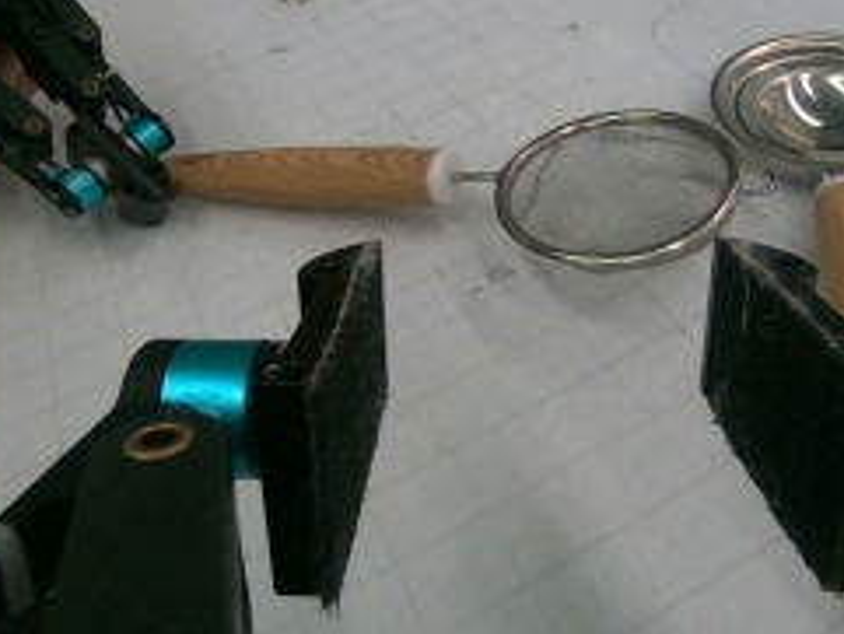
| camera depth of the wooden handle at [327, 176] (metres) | 0.249 |
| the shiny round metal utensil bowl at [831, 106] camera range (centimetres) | 24.1 |
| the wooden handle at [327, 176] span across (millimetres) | 19 |
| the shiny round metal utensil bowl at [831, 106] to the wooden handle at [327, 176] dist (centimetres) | 16.3 |
